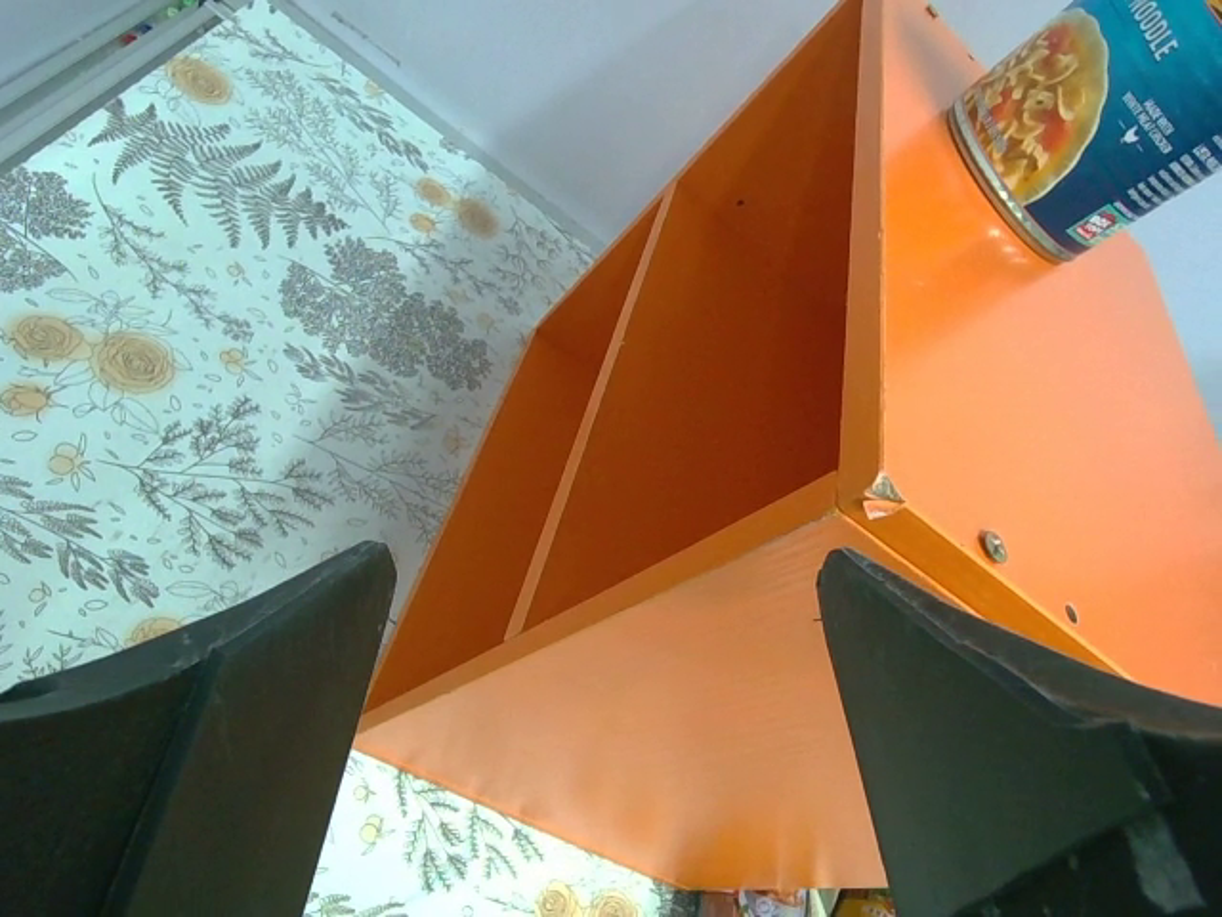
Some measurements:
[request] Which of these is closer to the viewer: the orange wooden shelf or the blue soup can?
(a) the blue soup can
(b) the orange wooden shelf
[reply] a
